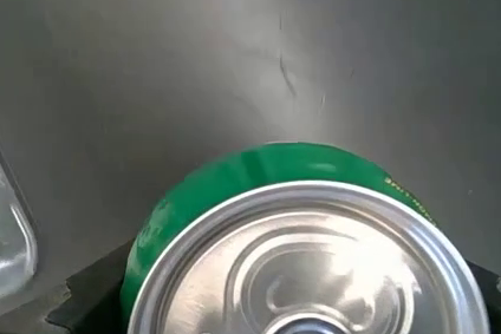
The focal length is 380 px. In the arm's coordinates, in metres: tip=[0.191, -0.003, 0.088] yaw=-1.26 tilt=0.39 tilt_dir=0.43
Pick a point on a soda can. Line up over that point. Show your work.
Soda can: at (301, 295)
Where the gripper would land: (263, 252)
Gap right in the picture ~ 0.004 m
Gap up in the picture ~ -0.001 m
Picture right, in the arm's axes = (cos(yaw), sin(yaw)) = (cos(-1.26), sin(-1.26)) = (0.306, -0.952)
Picture up, in the arm's axes = (-sin(yaw), cos(yaw)) = (0.952, 0.306)
Move = gap right * picture right + gap up * picture up = 0.004 * (0.306, -0.952) + (-0.001) * (0.952, 0.306) = (0.000, -0.004) m
New position = tip + move = (0.191, -0.003) + (0.000, -0.004) = (0.191, -0.007) m
Length of the move = sqrt(0.000**2 + (-0.004)**2) = 0.004 m
Lined up already (within 0.02 m)? 0.004 < 0.02, so yes
